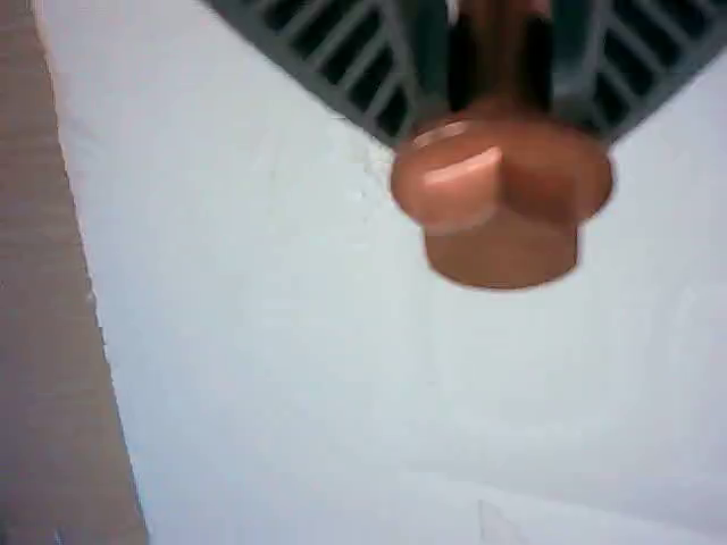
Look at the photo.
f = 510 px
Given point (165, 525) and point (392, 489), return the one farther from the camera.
point (392, 489)

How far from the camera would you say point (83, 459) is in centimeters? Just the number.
22.1

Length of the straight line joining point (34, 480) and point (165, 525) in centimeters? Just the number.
5.7

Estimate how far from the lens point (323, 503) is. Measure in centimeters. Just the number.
25.1

